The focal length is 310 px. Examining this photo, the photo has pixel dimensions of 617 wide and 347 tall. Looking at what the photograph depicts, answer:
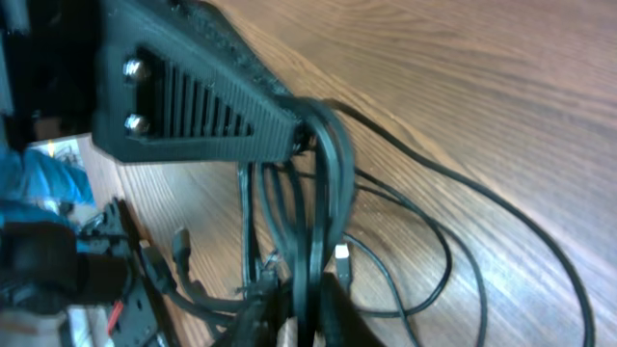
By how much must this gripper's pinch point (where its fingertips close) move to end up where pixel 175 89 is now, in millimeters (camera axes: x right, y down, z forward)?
(-48, -65, 21)

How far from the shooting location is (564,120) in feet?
0.910

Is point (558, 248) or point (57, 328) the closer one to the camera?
point (558, 248)

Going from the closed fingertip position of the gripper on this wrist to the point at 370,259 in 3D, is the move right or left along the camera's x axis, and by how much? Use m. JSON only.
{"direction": "right", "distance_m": 0.064}

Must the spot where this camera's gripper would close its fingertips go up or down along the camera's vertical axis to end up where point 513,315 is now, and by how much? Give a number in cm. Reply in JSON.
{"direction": "down", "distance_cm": 7.8}

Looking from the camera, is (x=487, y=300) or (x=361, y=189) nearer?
(x=487, y=300)

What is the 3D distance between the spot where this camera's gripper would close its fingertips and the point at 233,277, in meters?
0.302

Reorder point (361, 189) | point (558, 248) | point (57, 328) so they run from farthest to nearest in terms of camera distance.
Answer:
point (57, 328), point (361, 189), point (558, 248)

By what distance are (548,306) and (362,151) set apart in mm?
211

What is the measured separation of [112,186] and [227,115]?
1.785 ft

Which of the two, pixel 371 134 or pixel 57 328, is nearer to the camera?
pixel 371 134

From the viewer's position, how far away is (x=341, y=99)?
0.396m

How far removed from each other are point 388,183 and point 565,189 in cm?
14.8

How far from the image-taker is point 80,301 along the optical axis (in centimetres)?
34.2

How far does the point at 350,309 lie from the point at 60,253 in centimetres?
36.6

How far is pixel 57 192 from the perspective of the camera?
111.8cm

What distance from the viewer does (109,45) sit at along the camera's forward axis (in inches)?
4.24

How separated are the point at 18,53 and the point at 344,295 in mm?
122

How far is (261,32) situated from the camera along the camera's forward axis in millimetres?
523

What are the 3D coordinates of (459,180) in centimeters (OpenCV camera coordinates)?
(14.7, 0.9, 29.8)

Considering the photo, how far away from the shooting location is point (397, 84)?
0.368 m

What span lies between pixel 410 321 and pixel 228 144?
24.5 cm

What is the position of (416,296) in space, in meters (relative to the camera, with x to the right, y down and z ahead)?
(0.099, 0.111, 0.278)

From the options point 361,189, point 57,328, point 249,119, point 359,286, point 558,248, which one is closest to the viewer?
point 249,119

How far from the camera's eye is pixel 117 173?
0.560 m

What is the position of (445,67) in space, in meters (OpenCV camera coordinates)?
(0.157, -0.116, 0.349)

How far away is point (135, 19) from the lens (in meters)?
0.102
